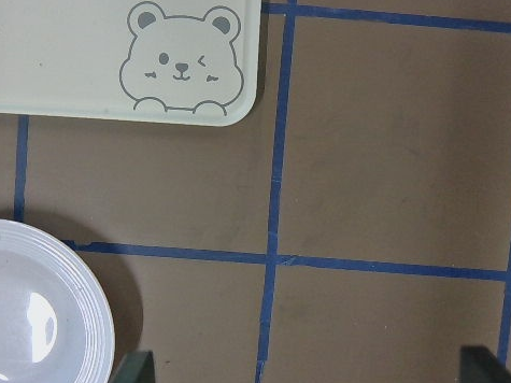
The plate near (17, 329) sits 0.419 m from the gripper's fingertips.
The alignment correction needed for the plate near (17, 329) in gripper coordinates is 0.254 m left and 0.122 m down.
